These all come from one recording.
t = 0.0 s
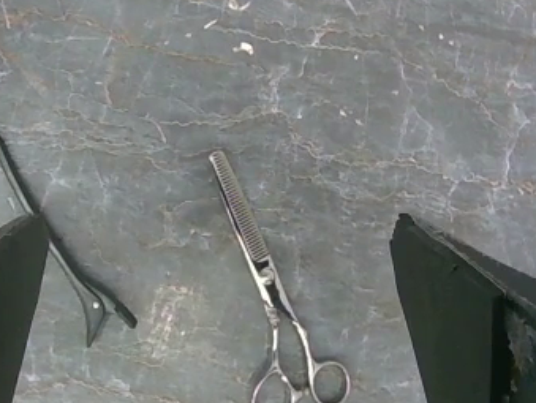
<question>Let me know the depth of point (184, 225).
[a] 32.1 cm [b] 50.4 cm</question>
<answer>[a] 32.1 cm</answer>
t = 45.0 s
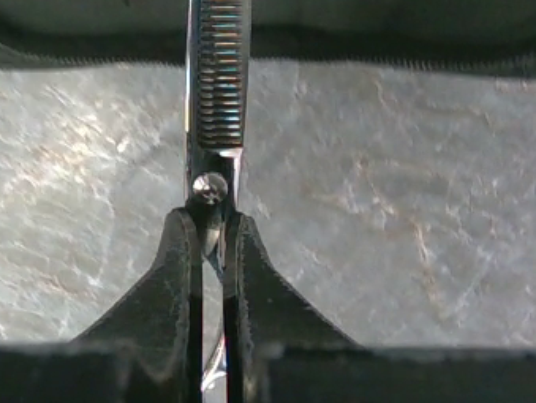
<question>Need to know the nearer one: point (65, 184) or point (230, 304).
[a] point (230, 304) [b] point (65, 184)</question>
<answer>[a] point (230, 304)</answer>
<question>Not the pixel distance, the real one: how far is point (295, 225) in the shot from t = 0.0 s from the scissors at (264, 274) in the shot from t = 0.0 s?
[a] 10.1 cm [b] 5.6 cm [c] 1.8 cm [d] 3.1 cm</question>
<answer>[d] 3.1 cm</answer>
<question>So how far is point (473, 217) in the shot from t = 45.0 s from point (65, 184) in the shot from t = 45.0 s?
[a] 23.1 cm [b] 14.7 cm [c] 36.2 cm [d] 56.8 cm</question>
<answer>[b] 14.7 cm</answer>
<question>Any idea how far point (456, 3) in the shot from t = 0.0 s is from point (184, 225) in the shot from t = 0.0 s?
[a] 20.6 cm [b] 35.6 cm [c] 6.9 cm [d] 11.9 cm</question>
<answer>[a] 20.6 cm</answer>
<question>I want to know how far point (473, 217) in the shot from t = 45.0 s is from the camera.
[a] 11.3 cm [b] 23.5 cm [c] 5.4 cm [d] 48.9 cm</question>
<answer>[b] 23.5 cm</answer>
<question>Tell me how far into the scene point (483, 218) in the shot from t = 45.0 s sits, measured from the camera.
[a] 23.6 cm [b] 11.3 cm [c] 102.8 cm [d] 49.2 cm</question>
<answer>[a] 23.6 cm</answer>
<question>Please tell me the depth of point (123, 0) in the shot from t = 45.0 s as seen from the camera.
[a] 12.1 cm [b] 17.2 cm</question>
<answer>[b] 17.2 cm</answer>
